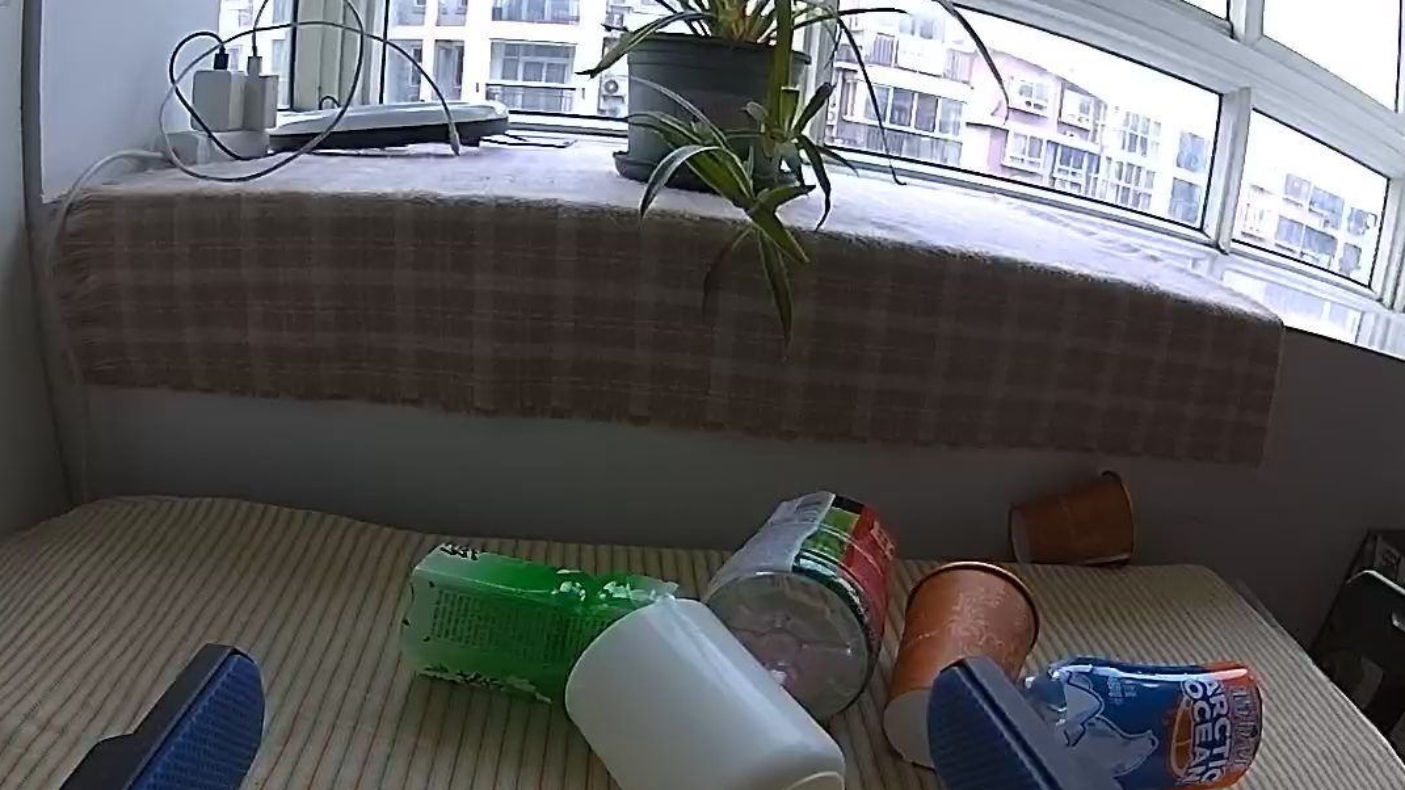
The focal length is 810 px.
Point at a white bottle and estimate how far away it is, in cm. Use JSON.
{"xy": [727, 769], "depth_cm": 24.5}
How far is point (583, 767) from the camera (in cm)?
32.0
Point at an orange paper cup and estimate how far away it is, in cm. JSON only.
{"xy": [967, 609], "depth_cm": 33.7}
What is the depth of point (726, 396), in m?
0.496
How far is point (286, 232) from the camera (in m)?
0.452
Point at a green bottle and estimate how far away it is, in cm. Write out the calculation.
Location: (493, 621)
Edge pixels: (524, 693), (546, 566)
Size in the image = sqrt((546 - 524)^2 + (693 - 566)^2) = 129 px
Actual size: about 5.6 cm
Depth = focal length * actual size / size in the image = 810 * 5.6 / 129 = 35.2 cm
